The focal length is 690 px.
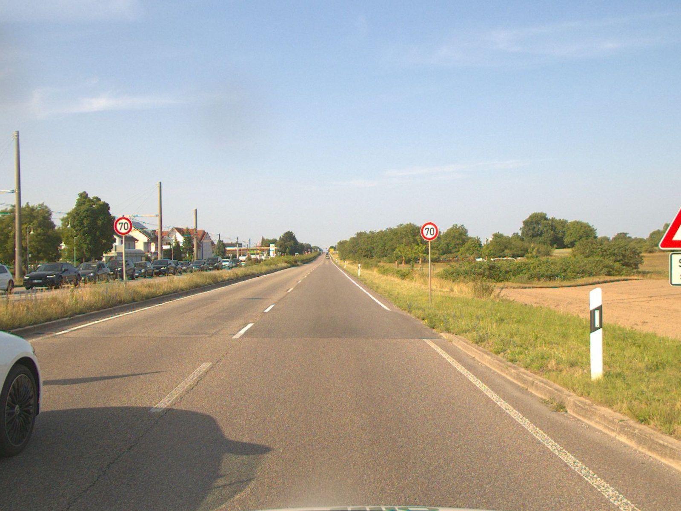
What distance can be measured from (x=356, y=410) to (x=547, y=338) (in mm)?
5230

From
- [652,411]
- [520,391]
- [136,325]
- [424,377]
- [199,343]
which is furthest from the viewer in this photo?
[136,325]

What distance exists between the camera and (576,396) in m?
7.16

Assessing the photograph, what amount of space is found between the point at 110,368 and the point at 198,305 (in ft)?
41.5

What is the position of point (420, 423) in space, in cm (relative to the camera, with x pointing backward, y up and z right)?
(-656, -153, 76)

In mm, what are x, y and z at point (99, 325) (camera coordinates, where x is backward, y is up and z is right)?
(-15280, -1488, -5335)

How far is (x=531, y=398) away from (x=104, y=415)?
4.56 m

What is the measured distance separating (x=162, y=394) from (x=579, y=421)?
4.51 meters

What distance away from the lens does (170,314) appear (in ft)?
60.2

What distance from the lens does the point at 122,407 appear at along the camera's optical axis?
7143 millimetres

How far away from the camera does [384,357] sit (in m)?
10.8

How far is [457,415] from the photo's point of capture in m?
6.89

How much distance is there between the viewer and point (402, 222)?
2267cm

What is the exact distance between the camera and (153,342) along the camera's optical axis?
40.9 feet

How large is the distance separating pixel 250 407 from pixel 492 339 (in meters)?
5.48

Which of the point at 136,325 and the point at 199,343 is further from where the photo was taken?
the point at 136,325

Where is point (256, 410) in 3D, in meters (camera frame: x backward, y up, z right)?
(-7.13, -1.52, -0.87)

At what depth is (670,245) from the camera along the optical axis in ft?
22.3

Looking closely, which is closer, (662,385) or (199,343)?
(662,385)

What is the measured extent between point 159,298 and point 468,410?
711 inches

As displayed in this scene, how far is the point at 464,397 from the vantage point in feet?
25.5

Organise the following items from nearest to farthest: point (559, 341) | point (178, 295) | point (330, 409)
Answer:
point (330, 409) < point (559, 341) < point (178, 295)

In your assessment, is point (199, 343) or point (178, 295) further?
point (178, 295)
